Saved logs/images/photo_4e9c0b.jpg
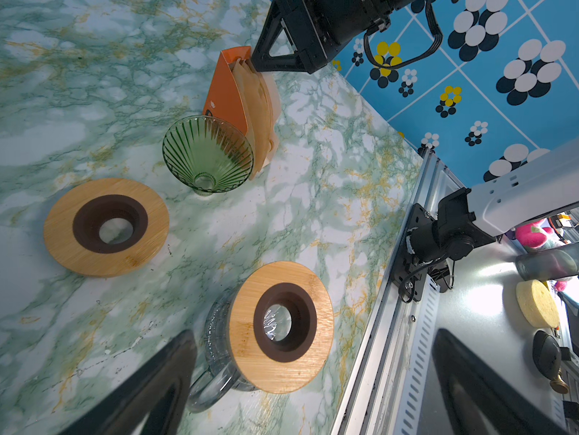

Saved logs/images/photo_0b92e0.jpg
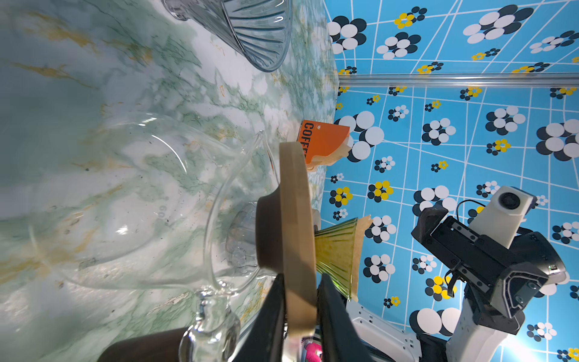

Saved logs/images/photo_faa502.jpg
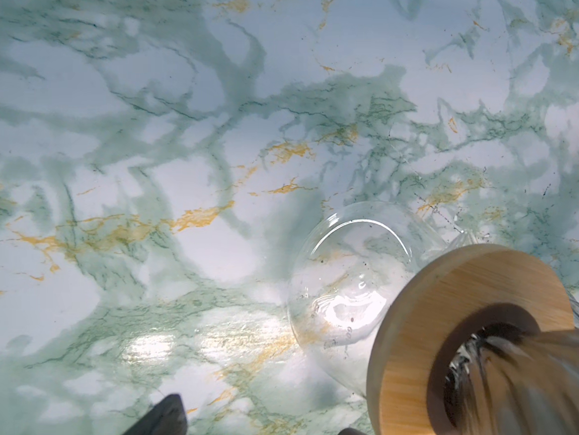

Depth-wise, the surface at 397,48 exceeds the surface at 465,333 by 10.4 cm.
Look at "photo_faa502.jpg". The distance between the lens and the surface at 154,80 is 20.0 cm.
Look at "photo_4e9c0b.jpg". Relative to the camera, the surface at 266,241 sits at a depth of 35.9 cm.
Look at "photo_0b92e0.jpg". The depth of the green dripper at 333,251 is 24.0 cm.
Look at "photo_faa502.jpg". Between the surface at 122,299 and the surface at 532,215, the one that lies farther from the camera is the surface at 532,215.
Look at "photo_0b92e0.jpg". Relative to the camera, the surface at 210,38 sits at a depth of 21.1 cm.
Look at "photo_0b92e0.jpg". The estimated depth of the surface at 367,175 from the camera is 86.5 cm.
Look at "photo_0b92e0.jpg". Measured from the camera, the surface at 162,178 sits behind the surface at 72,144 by 5.6 cm.
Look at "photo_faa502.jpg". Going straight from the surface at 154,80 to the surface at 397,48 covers 15.5 cm.
